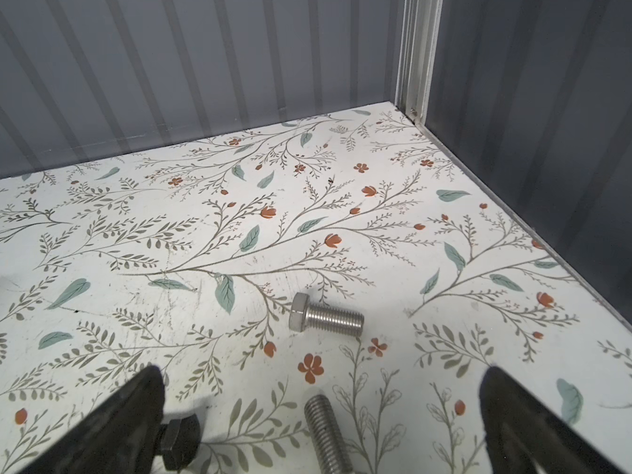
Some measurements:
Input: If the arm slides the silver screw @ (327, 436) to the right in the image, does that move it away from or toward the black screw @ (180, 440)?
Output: away from
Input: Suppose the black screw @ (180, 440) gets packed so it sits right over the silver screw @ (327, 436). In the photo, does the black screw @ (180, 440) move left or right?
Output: right
